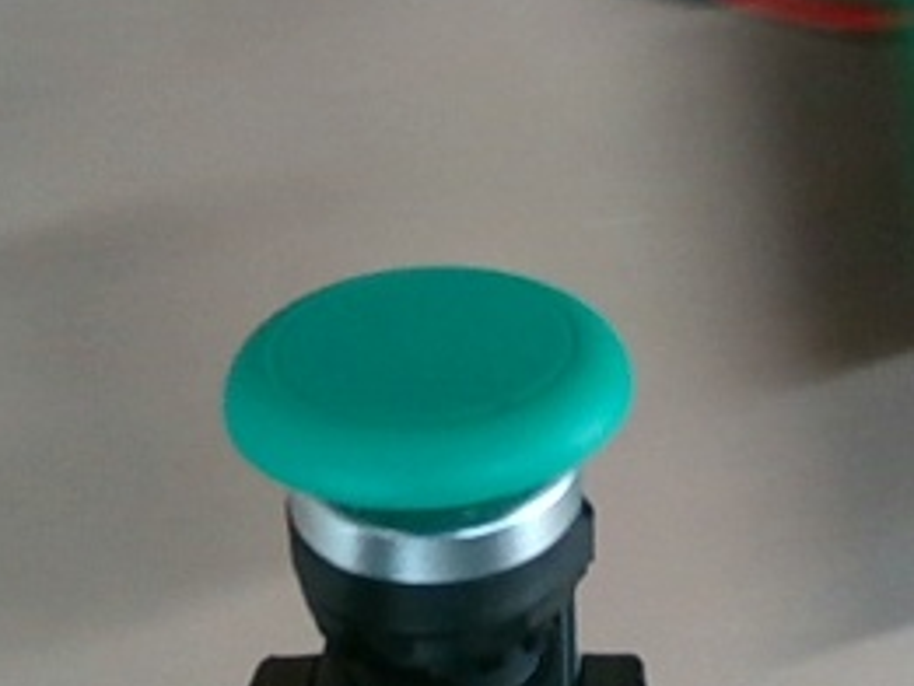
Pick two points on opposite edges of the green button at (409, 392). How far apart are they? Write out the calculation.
Actual size ≈ 4.0 cm
Opposite edges: (229, 392), (628, 392)
Size in the image = 628 - 229 = 399 px
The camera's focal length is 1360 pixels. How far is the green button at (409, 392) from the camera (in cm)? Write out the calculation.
Depth = focal length × actual size / size in the image = 1360 × 4.0 / 399 = 13.6 cm
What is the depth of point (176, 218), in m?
0.241
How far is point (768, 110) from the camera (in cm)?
25.2
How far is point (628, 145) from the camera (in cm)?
25.0
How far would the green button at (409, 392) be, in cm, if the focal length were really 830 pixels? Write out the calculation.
Depth = focal length × actual size / size in the image = 830 × 4.0 / 399 = 8.3 cm
